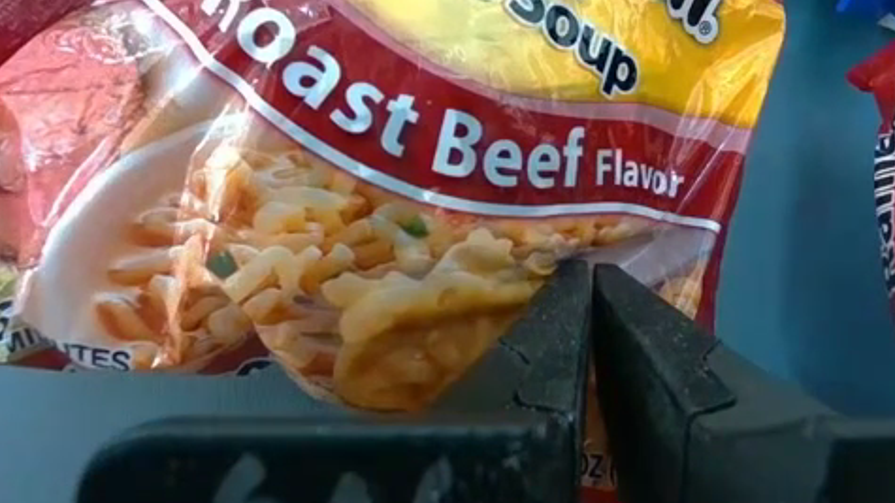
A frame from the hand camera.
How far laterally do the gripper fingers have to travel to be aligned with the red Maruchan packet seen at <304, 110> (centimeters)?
left by 4.3 centimeters
